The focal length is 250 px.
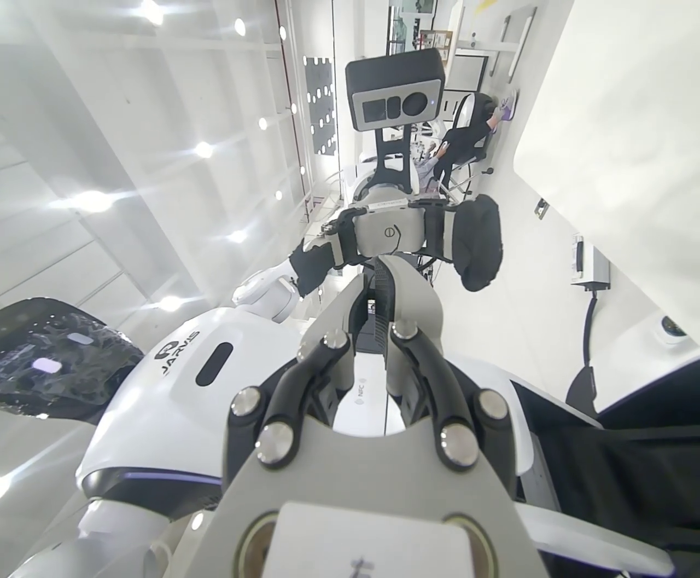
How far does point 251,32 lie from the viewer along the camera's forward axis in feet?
17.56

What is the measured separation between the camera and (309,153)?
7167mm

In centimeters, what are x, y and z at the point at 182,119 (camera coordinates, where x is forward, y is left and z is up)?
(429.7, 331.9, 265.4)

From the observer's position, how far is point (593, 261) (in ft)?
3.47

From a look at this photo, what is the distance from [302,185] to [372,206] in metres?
7.85

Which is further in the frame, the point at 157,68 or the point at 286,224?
the point at 286,224

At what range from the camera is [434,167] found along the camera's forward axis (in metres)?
2.64

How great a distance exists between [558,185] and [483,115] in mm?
2531

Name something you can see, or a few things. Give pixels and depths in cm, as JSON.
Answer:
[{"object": "tabletop", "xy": [618, 110], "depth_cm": 32.4}]

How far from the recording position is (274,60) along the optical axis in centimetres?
597.1

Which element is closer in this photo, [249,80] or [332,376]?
[332,376]

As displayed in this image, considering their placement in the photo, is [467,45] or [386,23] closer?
[467,45]

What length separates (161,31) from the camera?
3915mm

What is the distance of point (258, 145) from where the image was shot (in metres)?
5.78

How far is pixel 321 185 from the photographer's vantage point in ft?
24.50

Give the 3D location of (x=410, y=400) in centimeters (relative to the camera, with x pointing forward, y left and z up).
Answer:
(8.2, -1.3, -4.4)

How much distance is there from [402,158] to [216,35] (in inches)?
274.65

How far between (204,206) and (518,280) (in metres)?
5.42
